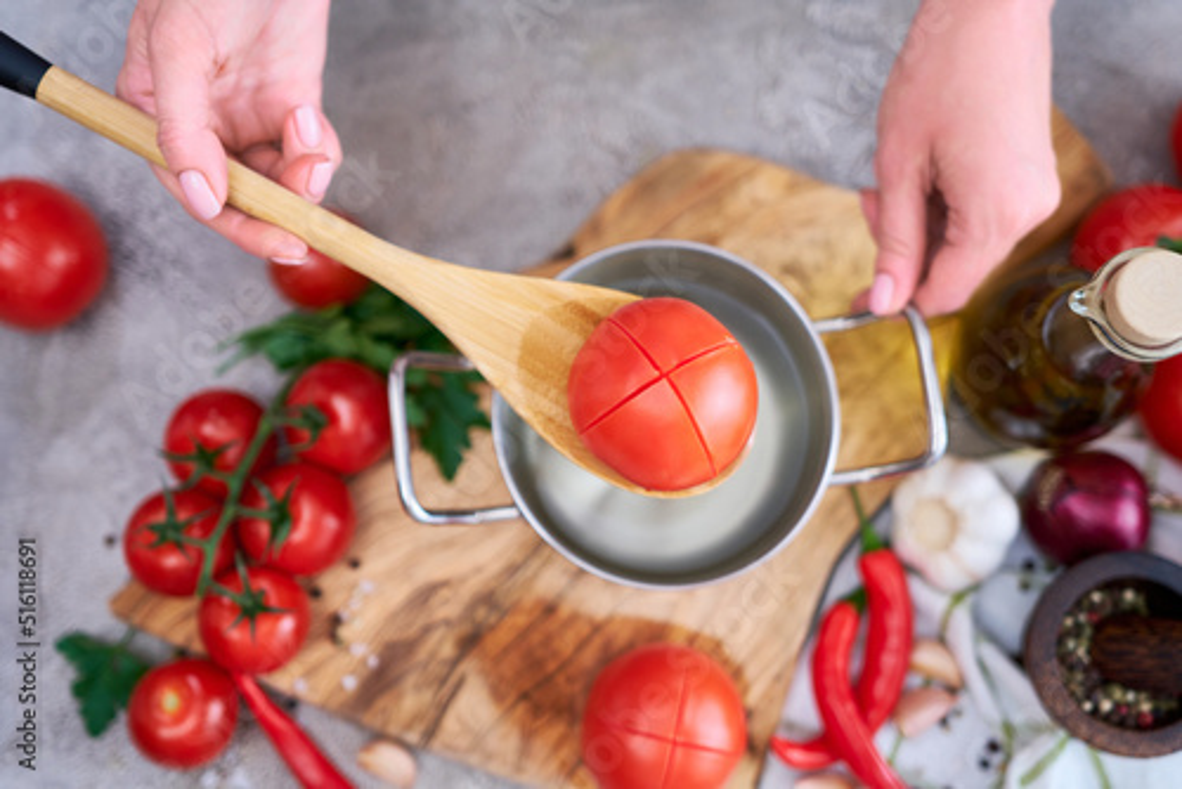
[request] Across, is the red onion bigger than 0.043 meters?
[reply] Yes.
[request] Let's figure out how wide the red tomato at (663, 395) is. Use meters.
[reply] That'd be about 0.067 meters.
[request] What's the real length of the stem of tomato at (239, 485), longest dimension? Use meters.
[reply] I'd guess 0.105 meters.
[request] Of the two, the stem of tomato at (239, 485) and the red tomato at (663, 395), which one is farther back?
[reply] It's the stem of tomato.
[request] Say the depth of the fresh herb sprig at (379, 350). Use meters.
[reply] Maybe 0.547 meters.
